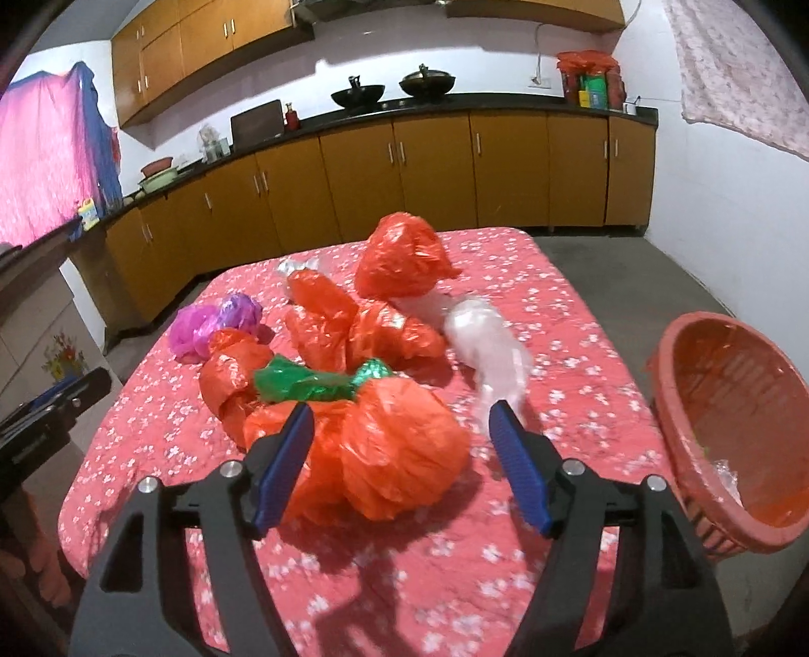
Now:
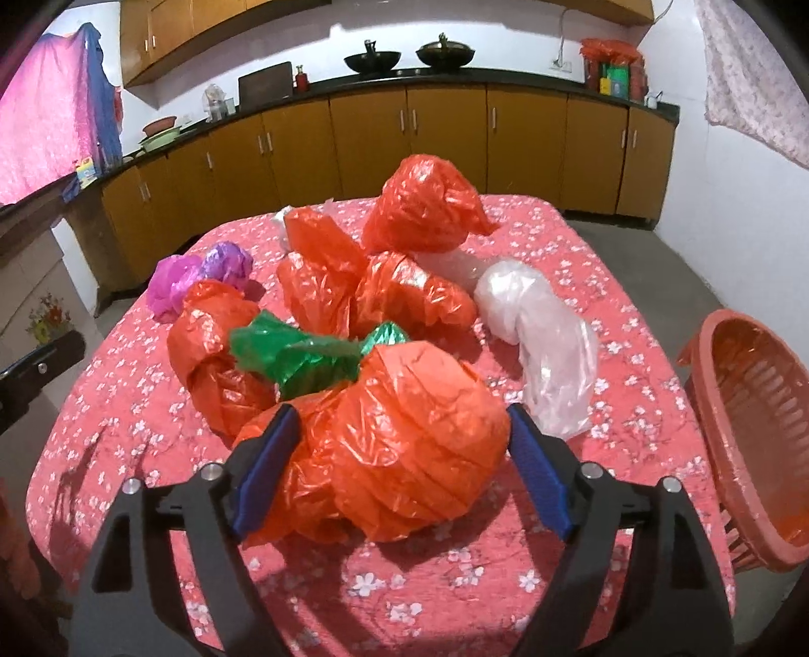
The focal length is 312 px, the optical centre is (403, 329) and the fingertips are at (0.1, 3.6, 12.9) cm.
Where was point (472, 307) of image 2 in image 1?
[440, 341]
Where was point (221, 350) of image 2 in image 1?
[246, 386]
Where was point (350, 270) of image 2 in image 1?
[343, 317]
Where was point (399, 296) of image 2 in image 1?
[383, 336]
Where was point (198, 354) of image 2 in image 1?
[228, 389]
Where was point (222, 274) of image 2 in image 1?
[238, 322]
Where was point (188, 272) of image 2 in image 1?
[208, 321]
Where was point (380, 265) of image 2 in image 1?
[367, 312]
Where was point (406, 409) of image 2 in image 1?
[392, 426]
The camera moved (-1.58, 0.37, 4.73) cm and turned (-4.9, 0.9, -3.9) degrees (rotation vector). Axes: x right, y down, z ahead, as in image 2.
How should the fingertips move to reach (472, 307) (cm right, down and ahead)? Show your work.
Match in image 1: (440, 341)
Lens distortion: small
With the camera's turn undone = (440, 341) rotated by (4.9, -0.9, 3.9) degrees = (435, 317)
Shift in x = 435 - 472 = -37 px
Pixels from centre = 435 - 403 = 32 px
Depth = (focal length * move right - pixels from centre * move ahead) / shift = (312 * (-1.58) - 32 * 4.73) / (-37) = (-492.96 - 151.36) / (-37) = -644.32 / (-37) = 17.4 cm
Right of the camera = (x - centre x) * depth / focal length = (472 - 403) * 17.4 / 312 = 3.8 cm
Down from the camera = (y - centre y) * depth / focal length = (307 - 329) * 17.4 / 312 = -1.2 cm
From the fingertips = (right, down, depth) - fingertips = (3.8, -1.2, 17.4) - (0.1, 3.6, 12.9) = (3.7, -4.8, 4.5) cm
Between the fingers? no
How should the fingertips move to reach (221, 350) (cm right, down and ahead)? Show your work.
Match in image 1: (246, 386)
Lens distortion: too large to triangulate
Estimated depth ~ 14.2 cm
Right of the camera ~ -9.5 cm
Down from the camera ~ 1.1 cm
From the fingertips = (right, down, depth) - fingertips = (-9.5, 1.1, 14.2) - (0.1, 3.6, 12.9) = (-9.6, -2.5, 1.3) cm
Between the fingers? no
